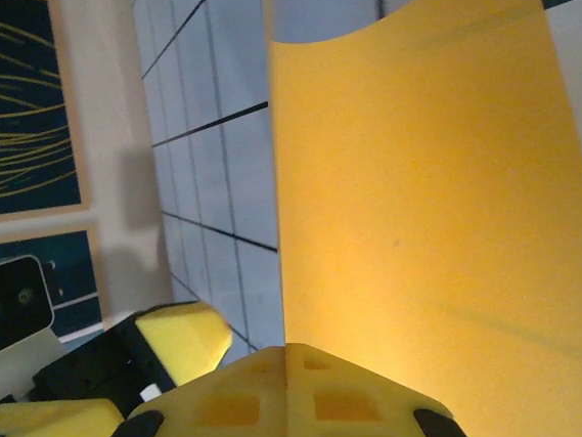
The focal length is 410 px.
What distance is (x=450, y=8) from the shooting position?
0.138 metres

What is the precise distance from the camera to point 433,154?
154 millimetres

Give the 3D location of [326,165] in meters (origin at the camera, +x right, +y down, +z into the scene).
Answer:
(0.019, -0.028, 0.216)

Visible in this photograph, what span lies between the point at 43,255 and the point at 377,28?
0.627 meters

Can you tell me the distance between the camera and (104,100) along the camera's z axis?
634 mm

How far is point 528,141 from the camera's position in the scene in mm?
123

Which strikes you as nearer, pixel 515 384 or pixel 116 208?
pixel 515 384

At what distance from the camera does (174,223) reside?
558 mm

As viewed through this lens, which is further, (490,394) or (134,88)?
(134,88)

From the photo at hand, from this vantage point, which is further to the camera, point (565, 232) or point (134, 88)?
point (134, 88)

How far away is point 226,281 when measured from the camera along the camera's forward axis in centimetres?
39.8

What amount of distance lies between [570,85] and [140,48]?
58.8 cm

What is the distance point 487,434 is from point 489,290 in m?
0.056

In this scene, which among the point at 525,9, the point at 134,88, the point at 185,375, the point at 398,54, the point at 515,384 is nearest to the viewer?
the point at 525,9

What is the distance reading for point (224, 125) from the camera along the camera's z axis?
336mm

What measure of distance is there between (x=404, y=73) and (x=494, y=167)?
53 millimetres

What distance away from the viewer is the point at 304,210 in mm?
243

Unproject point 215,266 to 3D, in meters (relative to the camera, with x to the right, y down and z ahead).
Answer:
(-0.080, 0.051, 0.424)

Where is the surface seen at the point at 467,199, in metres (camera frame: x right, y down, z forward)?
(0.062, -0.007, 0.144)

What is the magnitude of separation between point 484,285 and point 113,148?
0.632 m

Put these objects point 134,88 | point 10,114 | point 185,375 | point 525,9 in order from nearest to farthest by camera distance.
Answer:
point 525,9 < point 185,375 < point 10,114 < point 134,88

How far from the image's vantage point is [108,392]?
220 mm

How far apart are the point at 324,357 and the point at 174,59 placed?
16.79 inches
